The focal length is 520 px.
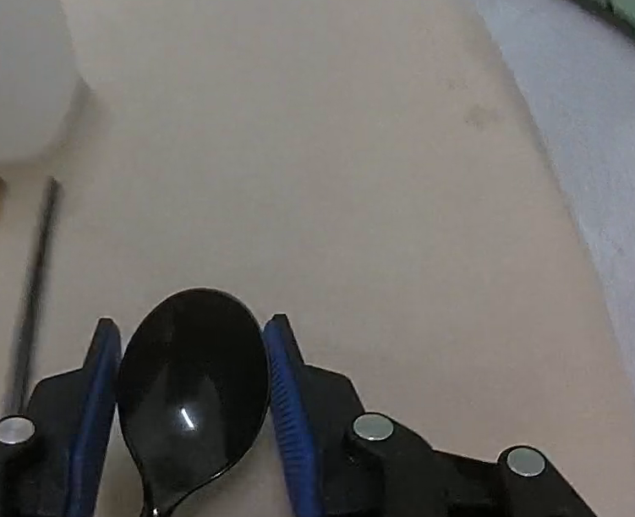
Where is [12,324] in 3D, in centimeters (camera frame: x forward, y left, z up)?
(15.1, 10.0, -2.5)

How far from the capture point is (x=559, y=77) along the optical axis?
1034 mm

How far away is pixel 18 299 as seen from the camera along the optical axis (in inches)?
6.13

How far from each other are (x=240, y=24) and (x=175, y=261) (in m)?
0.139

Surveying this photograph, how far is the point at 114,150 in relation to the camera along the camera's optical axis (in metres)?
0.193

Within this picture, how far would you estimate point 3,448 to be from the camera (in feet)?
0.213

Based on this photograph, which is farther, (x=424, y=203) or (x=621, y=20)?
(x=621, y=20)

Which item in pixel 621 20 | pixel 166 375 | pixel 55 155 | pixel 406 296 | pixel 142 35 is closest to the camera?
pixel 166 375

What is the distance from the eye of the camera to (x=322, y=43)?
23.4 cm

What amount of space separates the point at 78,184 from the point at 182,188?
0.042 m

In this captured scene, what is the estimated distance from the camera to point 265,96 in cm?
21.2

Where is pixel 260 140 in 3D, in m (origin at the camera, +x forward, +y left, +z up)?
(0.198, 0.021, 0.046)

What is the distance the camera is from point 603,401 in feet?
0.488

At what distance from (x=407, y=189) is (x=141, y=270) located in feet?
0.324

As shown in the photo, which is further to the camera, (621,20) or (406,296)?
(621,20)

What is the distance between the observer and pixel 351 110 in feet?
0.689

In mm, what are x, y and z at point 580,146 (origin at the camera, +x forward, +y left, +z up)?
(926, -534, 197)

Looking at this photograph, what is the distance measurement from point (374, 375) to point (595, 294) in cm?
8.8

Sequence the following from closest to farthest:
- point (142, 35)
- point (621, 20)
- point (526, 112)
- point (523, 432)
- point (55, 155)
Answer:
1. point (523, 432)
2. point (55, 155)
3. point (526, 112)
4. point (142, 35)
5. point (621, 20)

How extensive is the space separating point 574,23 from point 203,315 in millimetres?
1415

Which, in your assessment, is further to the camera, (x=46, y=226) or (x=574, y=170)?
(x=574, y=170)

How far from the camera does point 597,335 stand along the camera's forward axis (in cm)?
16.1

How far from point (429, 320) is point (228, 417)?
0.261ft
